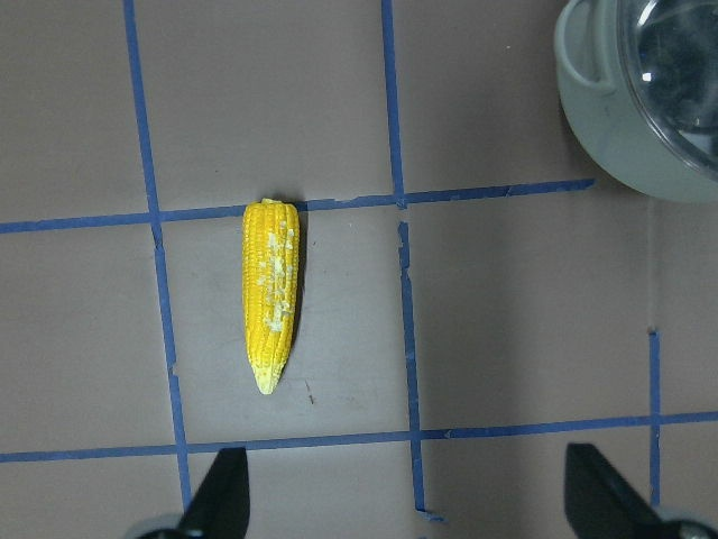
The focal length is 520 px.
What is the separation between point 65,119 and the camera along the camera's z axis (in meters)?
0.49

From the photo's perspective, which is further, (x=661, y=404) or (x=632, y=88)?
(x=661, y=404)

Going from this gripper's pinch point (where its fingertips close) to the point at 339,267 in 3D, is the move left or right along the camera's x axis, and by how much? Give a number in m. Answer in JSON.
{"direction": "left", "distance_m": 0.034}

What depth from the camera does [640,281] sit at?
0.50 m

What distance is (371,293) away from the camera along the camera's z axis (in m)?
0.51

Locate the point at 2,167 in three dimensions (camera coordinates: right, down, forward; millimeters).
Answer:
(-346, -100, 499)

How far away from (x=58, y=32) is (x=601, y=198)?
1.747ft

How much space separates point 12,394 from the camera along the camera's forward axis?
52.8 cm

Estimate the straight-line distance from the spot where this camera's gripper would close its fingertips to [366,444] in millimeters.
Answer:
387

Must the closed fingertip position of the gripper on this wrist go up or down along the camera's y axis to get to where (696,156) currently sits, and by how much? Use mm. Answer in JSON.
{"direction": "up", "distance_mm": 137}

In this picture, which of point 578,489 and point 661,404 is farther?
point 661,404

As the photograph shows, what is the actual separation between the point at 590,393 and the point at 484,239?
189 millimetres

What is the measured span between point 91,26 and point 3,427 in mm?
408

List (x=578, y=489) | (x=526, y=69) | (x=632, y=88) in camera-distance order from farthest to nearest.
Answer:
(x=526, y=69) > (x=632, y=88) > (x=578, y=489)

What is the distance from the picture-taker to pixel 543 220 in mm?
497

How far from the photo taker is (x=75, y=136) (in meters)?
0.49

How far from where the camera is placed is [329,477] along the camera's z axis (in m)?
0.53

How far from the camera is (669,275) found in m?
0.50

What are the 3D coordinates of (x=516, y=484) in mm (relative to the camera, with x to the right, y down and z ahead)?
(158, 218, 531)

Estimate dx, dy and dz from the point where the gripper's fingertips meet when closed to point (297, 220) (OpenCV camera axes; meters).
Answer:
(-0.072, -0.104, 0.320)

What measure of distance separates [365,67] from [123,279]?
0.31m

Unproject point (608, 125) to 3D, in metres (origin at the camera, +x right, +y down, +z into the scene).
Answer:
(0.190, -0.113, 0.400)

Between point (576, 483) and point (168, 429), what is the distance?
479 millimetres

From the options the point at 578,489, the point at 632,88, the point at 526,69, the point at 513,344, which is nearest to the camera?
the point at 578,489

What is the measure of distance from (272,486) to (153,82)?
415 mm

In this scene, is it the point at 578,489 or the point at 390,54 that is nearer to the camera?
the point at 578,489

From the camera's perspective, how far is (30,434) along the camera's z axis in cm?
53.3
